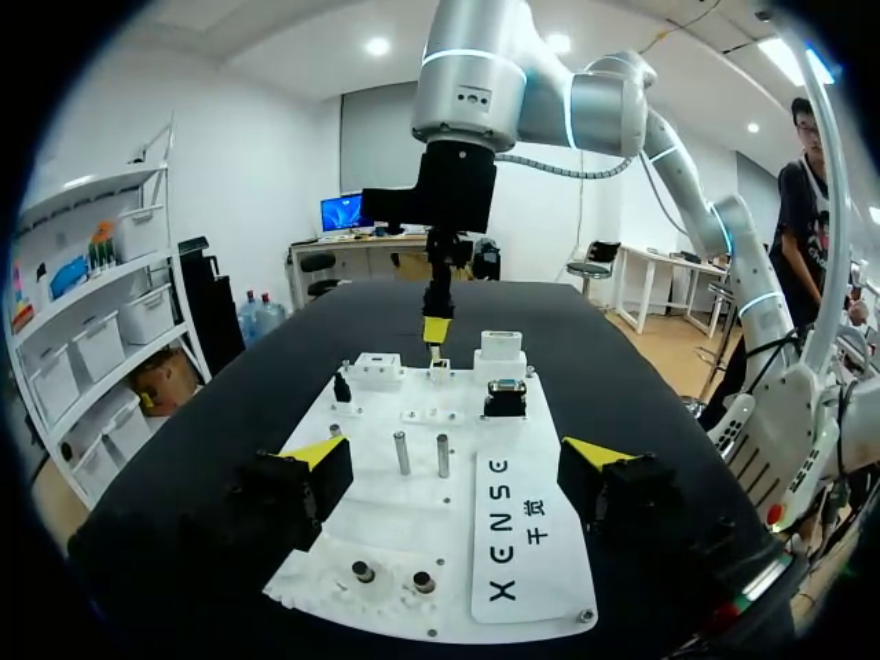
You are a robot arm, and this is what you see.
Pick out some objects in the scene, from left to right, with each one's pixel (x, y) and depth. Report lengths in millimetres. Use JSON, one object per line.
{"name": "white desk", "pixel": [299, 285], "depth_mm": 2527}
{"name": "black stool", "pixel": [311, 263], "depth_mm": 2068}
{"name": "black connector", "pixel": [341, 388], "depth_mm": 267}
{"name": "computer monitor", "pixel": [344, 213], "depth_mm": 2747}
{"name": "white connector block", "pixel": [369, 369], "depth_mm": 330}
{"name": "silver metal peg", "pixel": [399, 437], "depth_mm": 188}
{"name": "silver metal peg", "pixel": [443, 448], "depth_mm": 187}
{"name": "white assembly board", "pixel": [454, 524], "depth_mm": 164}
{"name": "white connector block", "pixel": [495, 345], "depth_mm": 317}
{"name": "white desk", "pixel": [626, 252], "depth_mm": 2558}

